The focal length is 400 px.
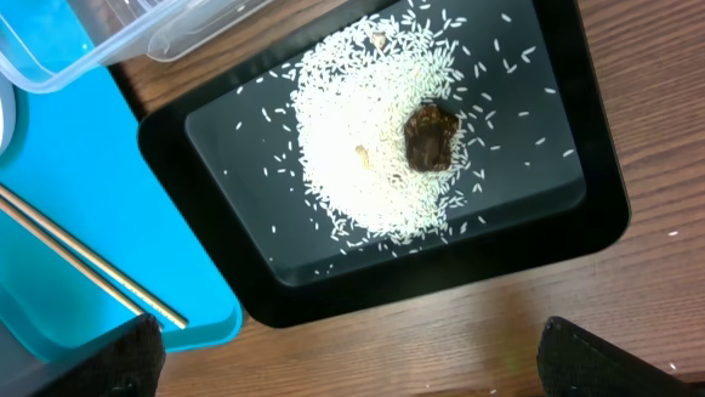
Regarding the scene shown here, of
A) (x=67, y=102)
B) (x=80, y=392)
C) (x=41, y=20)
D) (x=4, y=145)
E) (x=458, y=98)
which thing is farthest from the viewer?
(x=4, y=145)

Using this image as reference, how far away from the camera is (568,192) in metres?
0.26

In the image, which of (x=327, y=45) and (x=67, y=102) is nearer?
(x=327, y=45)

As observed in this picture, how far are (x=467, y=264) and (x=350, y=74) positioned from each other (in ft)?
0.51

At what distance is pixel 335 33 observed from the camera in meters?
0.24

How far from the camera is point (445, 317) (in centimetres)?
32.8

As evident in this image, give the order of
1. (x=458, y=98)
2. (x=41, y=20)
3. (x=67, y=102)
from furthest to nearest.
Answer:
(x=67, y=102) > (x=41, y=20) > (x=458, y=98)

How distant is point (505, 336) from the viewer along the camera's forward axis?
0.32 meters

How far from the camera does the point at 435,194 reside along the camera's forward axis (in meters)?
0.28

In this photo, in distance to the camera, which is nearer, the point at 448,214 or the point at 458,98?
the point at 458,98

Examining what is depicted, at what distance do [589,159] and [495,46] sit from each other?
9.0 centimetres

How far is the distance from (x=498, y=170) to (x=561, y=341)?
19.0 cm

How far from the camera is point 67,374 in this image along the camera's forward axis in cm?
6.5

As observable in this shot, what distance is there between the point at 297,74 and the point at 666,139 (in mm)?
231

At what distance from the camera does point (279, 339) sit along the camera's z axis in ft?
1.25

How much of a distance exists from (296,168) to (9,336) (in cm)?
41.3

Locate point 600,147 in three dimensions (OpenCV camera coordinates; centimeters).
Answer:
(14.0, -2.9, 22.3)

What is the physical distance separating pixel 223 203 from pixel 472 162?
0.19 metres

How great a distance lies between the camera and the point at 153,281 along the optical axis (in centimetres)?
37.6

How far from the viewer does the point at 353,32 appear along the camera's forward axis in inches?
9.50

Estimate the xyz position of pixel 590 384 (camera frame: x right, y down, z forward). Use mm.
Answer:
(46, 36, 77)

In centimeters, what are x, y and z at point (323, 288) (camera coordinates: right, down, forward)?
(-2.4, 7.5, 33.0)

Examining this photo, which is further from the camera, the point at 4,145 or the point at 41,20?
the point at 4,145
